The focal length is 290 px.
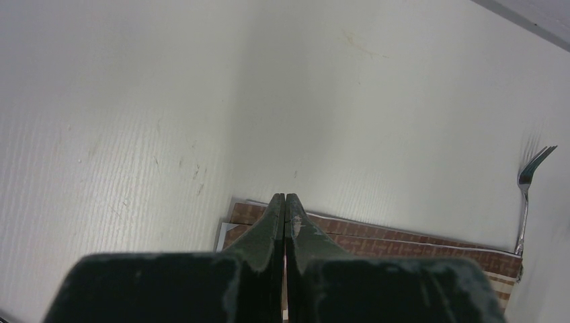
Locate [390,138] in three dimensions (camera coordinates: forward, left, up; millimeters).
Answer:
(310, -108, 26)

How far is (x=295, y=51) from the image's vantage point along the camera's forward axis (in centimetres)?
26.5

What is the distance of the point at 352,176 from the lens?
30.4cm

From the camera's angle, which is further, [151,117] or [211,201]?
[211,201]

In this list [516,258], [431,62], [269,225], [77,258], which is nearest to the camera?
[269,225]

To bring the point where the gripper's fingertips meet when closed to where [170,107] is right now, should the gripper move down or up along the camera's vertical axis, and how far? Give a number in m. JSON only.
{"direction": "up", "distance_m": 0.064}

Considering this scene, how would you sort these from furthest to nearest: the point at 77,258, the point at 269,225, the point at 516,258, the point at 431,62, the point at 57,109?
1. the point at 516,258
2. the point at 431,62
3. the point at 77,258
4. the point at 57,109
5. the point at 269,225

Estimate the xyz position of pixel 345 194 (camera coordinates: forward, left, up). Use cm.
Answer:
(30.4, -5.8, -3.3)

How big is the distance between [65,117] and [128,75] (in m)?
0.056

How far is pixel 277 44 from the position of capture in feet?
0.850

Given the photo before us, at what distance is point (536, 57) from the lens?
35.6 cm

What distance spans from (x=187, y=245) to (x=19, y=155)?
0.472 ft

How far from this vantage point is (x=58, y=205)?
0.747 feet

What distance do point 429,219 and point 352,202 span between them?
0.361 ft

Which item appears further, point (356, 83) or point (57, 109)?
point (356, 83)

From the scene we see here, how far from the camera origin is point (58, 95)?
21.6 cm

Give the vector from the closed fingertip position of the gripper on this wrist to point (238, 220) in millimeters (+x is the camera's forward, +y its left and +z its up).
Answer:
(121, 46, -35)

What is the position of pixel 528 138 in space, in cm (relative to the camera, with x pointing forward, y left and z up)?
(37.4, -31.1, 3.1)

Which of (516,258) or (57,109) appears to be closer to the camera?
(57,109)

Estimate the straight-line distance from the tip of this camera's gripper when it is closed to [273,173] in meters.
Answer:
0.129

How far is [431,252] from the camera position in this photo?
0.349m

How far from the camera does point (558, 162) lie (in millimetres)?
399

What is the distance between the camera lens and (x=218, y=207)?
10.49 inches

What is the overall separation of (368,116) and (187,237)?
0.694 ft

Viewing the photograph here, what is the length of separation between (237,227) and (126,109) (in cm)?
13.7

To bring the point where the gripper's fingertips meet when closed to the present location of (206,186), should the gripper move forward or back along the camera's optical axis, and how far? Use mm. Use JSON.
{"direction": "forward", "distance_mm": 111}

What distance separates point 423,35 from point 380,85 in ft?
0.238
